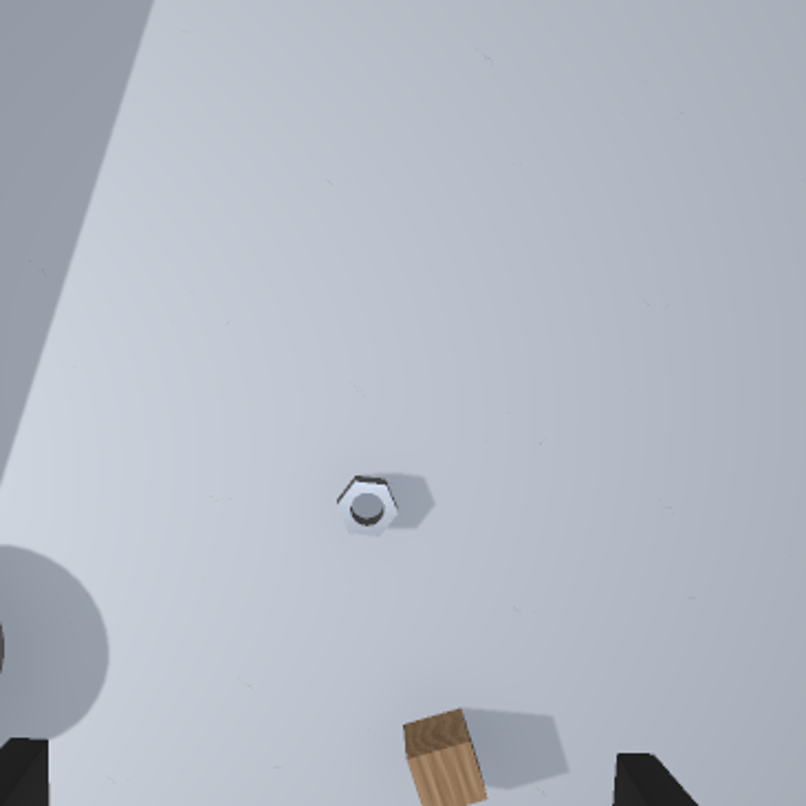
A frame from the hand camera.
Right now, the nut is twenty-four centimetres from the gripper tips.
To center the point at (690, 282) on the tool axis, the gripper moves sixteen centimetres to the right and ten centimetres up.
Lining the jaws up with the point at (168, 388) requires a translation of eight centimetres to the left and five centimetres up.
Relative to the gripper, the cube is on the right.
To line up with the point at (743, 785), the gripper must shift right.
